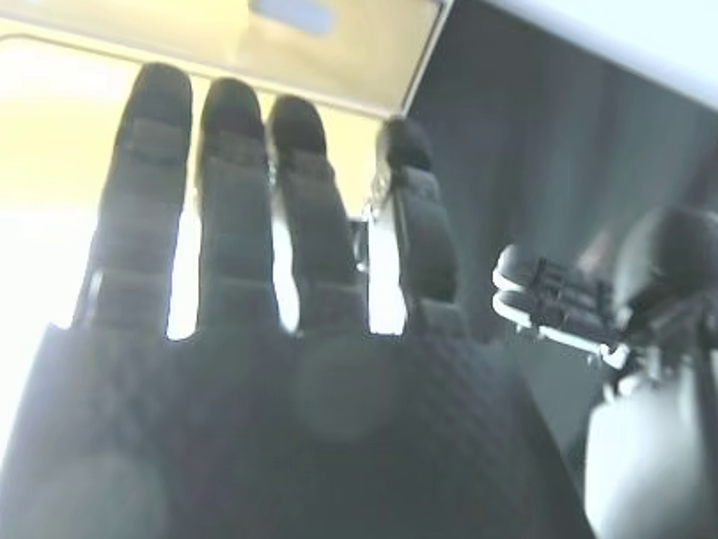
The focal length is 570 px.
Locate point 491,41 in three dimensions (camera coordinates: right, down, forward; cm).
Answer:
(19.9, -34.4, 82.9)

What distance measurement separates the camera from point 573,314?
43.1 centimetres

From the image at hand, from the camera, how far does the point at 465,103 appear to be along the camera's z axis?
2.834 ft

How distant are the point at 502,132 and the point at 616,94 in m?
0.173

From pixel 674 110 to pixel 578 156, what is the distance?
14.6 cm

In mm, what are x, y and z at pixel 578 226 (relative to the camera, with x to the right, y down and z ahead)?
(337, -67, 840)

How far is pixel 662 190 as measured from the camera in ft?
2.538

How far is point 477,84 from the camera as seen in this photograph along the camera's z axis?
0.850 meters

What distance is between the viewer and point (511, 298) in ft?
1.386

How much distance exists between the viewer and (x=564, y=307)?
433 millimetres

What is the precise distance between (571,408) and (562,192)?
13.61 inches

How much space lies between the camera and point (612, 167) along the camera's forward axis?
80.0cm

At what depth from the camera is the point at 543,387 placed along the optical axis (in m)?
0.889

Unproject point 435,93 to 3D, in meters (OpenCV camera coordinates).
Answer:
(0.119, -0.276, 0.874)

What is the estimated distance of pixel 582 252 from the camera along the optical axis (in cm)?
84.5
